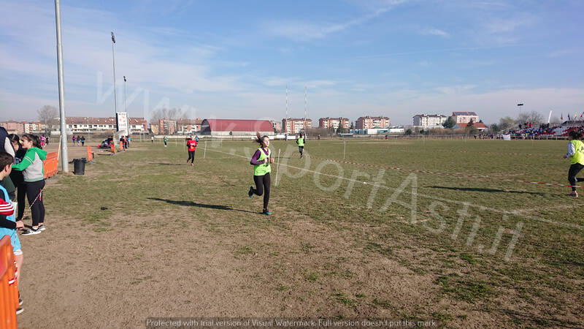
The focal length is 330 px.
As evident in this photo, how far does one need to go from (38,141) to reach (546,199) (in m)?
13.2

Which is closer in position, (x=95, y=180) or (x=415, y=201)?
(x=415, y=201)

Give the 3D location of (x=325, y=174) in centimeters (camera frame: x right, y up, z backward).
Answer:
(161, -48, -1602)

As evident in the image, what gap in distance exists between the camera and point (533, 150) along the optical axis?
1316 inches

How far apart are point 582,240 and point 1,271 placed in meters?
8.56

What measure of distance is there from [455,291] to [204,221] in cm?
550

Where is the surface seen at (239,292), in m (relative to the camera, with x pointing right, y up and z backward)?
(-0.68, -1.67, -4.33)

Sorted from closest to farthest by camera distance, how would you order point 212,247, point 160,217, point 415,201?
1. point 212,247
2. point 160,217
3. point 415,201

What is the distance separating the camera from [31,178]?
648cm

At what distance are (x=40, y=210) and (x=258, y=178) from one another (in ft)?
15.1

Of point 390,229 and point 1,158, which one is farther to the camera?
point 390,229

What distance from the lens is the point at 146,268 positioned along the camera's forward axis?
5.05m

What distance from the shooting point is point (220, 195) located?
11039 mm

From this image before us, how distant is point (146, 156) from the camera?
29.1 metres

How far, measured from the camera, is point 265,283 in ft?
15.0

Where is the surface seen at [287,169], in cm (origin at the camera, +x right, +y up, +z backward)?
(-22, -30, -1814)

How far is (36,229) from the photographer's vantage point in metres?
6.75

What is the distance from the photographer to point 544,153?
1141 inches

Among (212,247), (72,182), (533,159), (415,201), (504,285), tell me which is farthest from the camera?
(533,159)

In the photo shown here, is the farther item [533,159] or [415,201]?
[533,159]

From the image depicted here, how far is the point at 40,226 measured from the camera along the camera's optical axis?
22.6 ft

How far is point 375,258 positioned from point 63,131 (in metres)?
16.6

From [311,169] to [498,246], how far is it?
12753mm
